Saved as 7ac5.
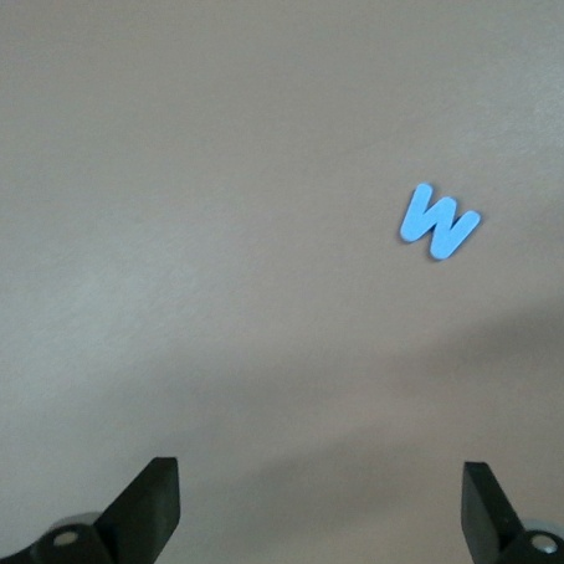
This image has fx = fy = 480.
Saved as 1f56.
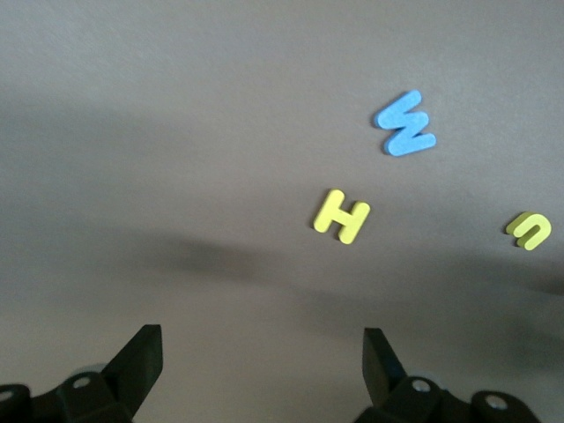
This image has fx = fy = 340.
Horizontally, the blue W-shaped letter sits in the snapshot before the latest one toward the right.
